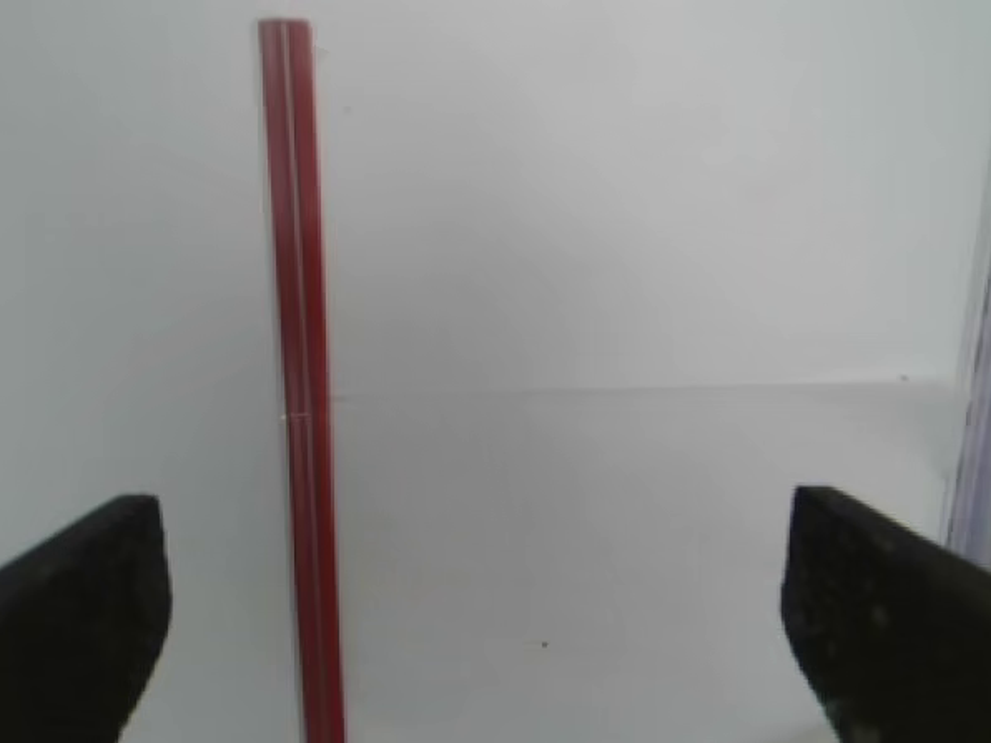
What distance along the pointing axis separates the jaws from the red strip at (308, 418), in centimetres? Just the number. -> 8.7
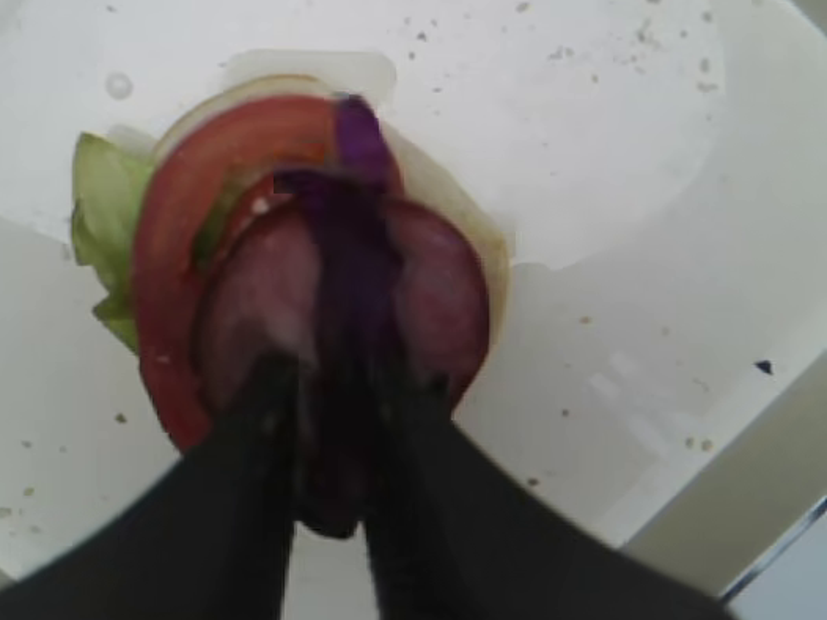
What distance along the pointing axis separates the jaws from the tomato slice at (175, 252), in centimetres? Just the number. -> 4.1
